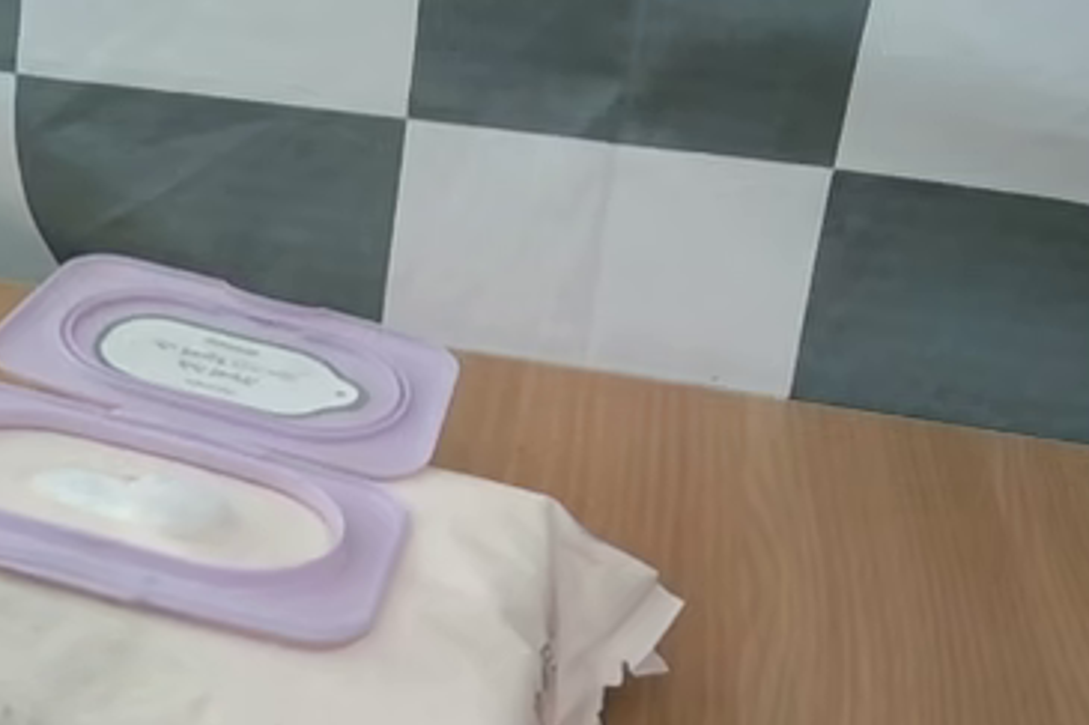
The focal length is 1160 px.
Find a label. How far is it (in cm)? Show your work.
Position in the image: (174, 353)
Endpoints: (102, 335), (359, 399)
Span in pixels = sqrt((359 - 102)**2 + (399 - 335)**2) = 265 px
Actual span ~ 6.7 cm
Depth = focal length * actual span / span in pixels = 1160 * 6.7 / 265 = 29.3 cm
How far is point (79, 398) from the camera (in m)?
0.27
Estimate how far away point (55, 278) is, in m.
0.30
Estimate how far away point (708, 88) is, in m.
0.41
